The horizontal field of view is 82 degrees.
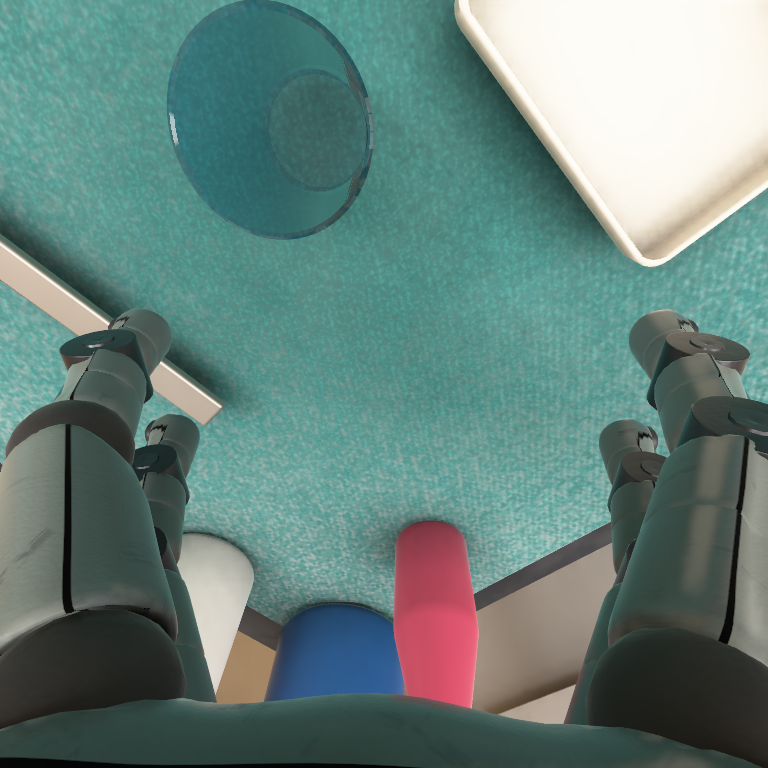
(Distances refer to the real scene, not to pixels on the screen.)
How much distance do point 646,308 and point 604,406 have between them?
62 mm

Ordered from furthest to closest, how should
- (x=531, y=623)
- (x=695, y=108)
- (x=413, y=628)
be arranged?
(x=531, y=623) > (x=413, y=628) > (x=695, y=108)

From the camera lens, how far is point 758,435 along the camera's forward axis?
6.8 centimetres

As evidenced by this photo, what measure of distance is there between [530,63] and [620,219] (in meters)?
0.07

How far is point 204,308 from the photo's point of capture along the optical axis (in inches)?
9.47

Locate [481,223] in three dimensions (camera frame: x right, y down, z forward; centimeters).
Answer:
(4.7, -7.8, 21.3)

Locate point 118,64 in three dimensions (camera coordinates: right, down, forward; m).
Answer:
(-0.114, -0.137, 0.187)

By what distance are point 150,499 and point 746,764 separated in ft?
0.38

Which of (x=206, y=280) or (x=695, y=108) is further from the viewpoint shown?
(x=206, y=280)

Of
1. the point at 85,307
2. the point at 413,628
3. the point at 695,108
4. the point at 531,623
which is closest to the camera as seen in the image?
the point at 695,108

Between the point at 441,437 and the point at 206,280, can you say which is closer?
the point at 206,280

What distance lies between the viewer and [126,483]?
65 millimetres

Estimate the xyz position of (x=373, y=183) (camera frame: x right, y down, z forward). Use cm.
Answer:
(-0.5, -9.5, 20.6)

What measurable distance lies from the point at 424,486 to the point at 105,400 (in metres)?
0.24

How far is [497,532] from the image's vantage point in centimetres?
31.7

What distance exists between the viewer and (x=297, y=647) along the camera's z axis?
33.7 cm

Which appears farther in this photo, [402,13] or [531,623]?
[531,623]

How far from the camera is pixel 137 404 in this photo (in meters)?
0.09

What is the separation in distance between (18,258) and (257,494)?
191mm

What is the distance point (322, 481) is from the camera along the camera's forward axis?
0.984ft

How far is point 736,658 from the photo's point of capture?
3.9cm

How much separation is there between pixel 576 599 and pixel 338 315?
0.54 m

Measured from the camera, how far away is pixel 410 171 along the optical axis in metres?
0.20
